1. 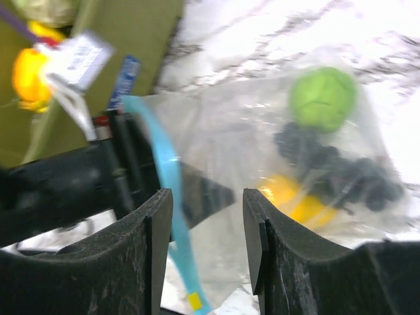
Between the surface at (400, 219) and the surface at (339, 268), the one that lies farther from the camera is the surface at (400, 219).
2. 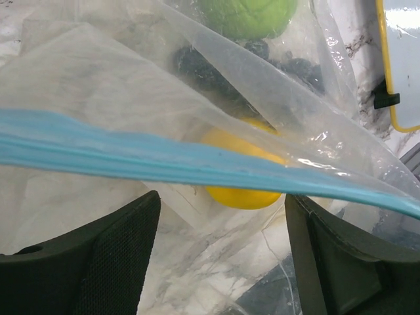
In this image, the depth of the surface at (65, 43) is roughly seven inches.
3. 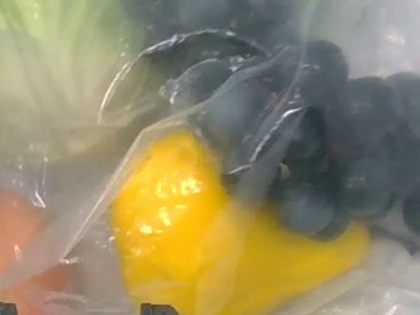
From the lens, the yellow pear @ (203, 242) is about eight inches away.
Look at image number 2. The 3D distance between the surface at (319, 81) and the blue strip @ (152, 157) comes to eight inches.
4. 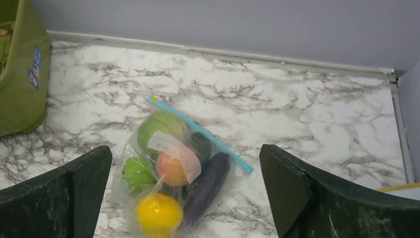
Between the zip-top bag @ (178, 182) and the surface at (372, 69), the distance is twenty-two inches.
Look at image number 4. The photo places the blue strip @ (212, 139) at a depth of twenty inches.
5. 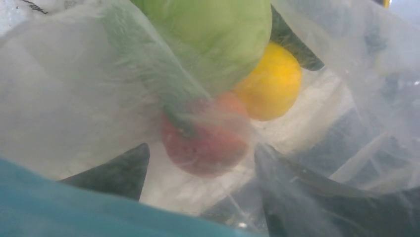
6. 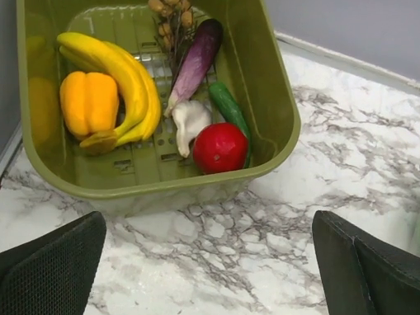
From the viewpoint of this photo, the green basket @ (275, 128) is seventeen inches away.
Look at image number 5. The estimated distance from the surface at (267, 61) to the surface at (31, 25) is six inches.
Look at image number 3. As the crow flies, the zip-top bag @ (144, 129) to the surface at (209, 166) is one inch.
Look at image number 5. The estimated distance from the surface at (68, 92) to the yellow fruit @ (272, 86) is six inches.
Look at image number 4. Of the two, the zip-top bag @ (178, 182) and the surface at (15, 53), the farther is the surface at (15, 53).
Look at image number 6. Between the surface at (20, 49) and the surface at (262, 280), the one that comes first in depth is the surface at (20, 49).
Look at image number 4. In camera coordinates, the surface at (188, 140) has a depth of nineteen inches.
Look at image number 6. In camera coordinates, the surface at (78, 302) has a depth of five inches.
